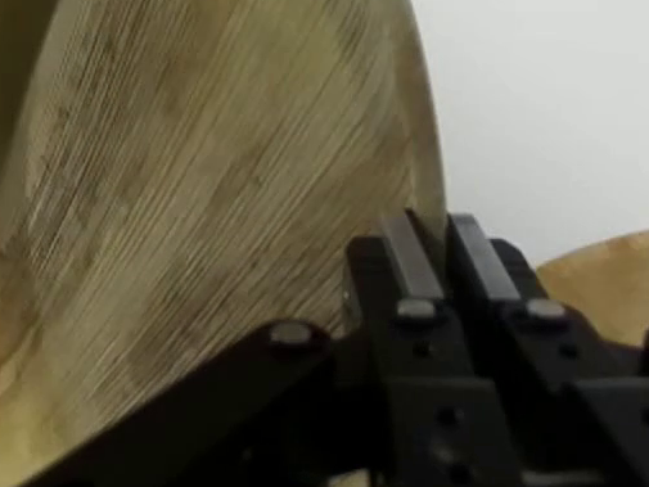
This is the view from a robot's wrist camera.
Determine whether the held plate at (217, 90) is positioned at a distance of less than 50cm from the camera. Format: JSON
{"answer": true}
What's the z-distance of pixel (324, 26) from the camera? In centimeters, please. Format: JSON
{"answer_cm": 20.4}
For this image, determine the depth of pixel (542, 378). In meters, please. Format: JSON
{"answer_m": 0.118}
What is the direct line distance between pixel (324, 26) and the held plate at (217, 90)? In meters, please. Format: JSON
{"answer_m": 0.045}
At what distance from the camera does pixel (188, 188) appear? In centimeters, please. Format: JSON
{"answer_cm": 25.1}
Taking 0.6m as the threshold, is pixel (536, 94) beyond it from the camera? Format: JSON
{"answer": false}
